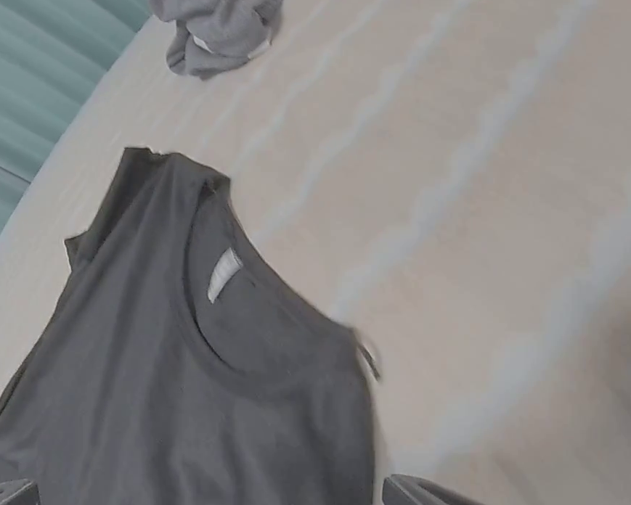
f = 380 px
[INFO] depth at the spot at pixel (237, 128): 30.9 centimetres
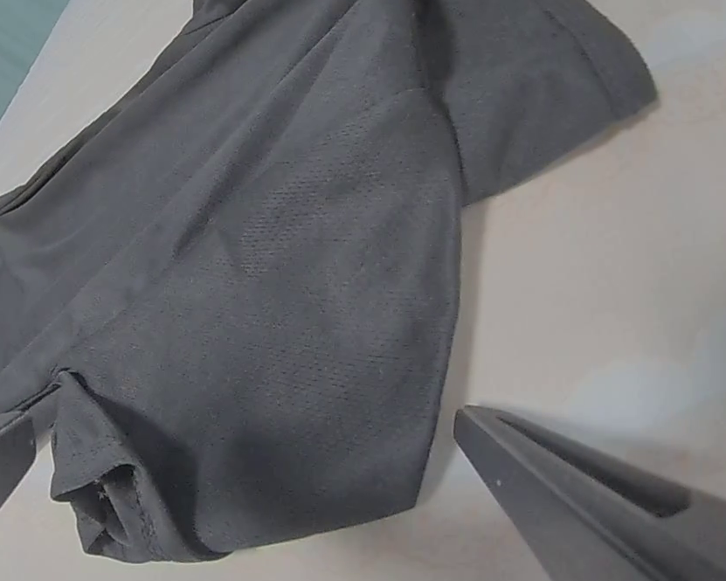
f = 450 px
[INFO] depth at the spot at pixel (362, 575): 10.6 centimetres
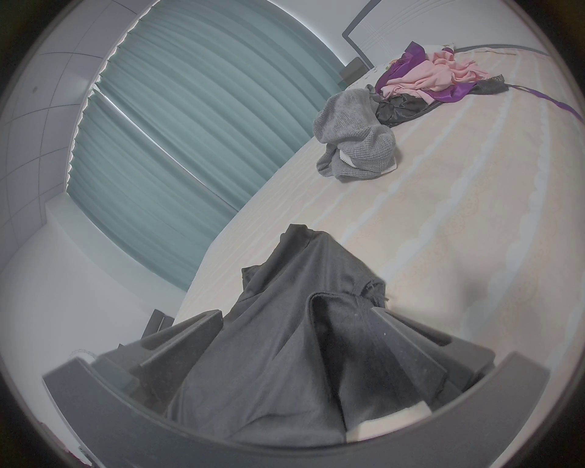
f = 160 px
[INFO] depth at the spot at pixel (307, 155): 65.7 centimetres
